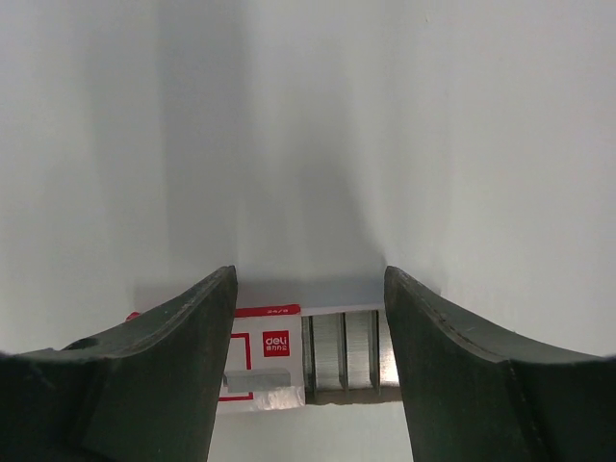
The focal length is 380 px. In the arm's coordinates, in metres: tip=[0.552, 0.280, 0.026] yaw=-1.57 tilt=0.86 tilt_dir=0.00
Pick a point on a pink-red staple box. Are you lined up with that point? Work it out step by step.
Pink-red staple box: pixel (279, 361)
Spot straight below the gripper: (309, 276)
Gap right in the image ≈ -0.011 m
Gap up in the image ≈ -0.031 m
Image right, in the arm's axes = (cos(yaw), sin(yaw)) = (cos(-1.57), sin(-1.57)) = (0.001, -1.000)
Image up, in the arm's axes = (-sin(yaw), cos(yaw)) = (1.000, 0.001)
Move = gap right × image right + gap up × image up = -0.011 × (0.001, -1.000) + (-0.031) × (1.000, 0.001) = (-0.031, 0.011) m
Goal = tip + move = (0.552, 0.280) + (-0.031, 0.011) = (0.521, 0.291) m
Distance to move = √((-0.031)² + 0.011²) = 0.033 m
Lined up (within 0.02 m)? 0.033 ≥ 0.02, so no
